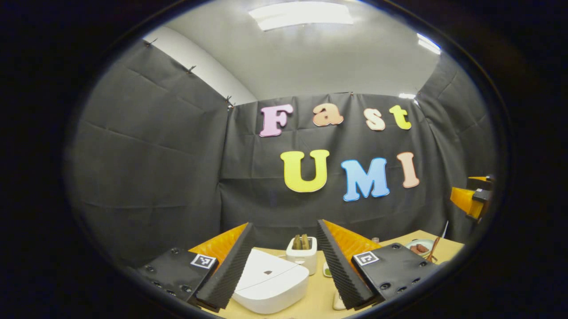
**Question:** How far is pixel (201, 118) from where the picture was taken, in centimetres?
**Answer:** 103.5cm.

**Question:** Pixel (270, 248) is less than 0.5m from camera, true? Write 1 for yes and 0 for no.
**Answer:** 0

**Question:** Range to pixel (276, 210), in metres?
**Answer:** 0.999m.

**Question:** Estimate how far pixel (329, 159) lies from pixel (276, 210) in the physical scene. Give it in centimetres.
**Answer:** 59.0cm.

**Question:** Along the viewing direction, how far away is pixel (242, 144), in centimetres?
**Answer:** 126.3cm.

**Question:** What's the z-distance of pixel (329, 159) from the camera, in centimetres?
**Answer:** 103.0cm.

